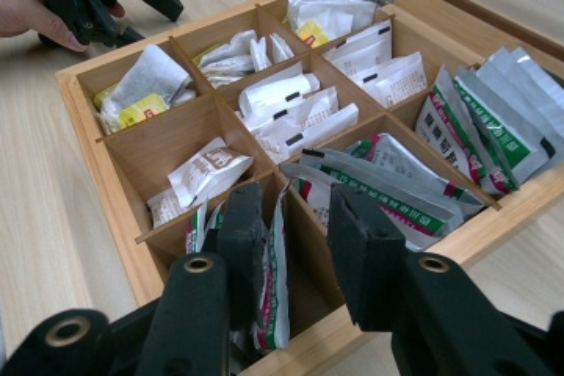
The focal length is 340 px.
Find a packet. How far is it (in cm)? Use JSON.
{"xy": [204, 176], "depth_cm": 18.7}
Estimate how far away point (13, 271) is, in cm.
22.5
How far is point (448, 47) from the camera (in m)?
0.21
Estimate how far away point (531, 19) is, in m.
0.35
